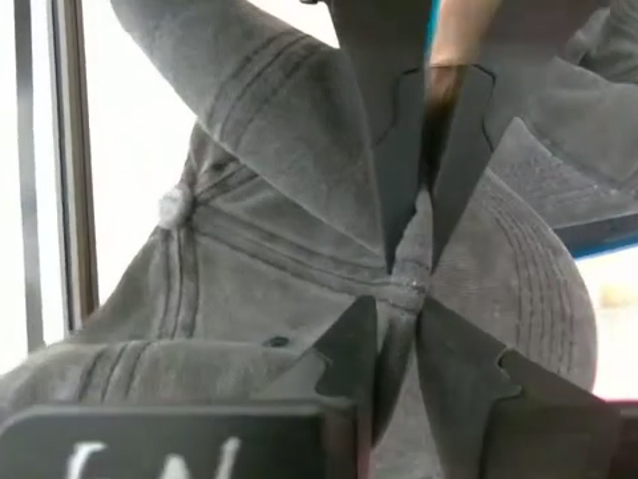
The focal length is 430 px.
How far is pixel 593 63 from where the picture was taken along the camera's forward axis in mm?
239

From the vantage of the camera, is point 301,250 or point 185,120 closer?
point 301,250

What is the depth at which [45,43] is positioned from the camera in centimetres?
39.7

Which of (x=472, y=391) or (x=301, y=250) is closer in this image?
(x=472, y=391)

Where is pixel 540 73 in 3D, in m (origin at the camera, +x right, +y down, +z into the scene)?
(0.045, -0.033, 0.083)

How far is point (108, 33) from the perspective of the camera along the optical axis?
1.304 ft

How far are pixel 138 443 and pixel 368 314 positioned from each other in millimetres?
61

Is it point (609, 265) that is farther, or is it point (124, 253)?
point (124, 253)

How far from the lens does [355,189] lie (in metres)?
0.117

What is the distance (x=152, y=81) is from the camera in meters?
0.381

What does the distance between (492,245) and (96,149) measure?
0.367 m

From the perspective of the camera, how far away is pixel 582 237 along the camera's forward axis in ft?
0.854

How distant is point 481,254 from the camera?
4.97 inches

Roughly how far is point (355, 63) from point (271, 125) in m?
0.037

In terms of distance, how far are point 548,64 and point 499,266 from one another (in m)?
0.063

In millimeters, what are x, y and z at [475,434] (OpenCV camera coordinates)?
(24, 30, 64)

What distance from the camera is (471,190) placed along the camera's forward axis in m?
0.098

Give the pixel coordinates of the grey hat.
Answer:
[249,268]
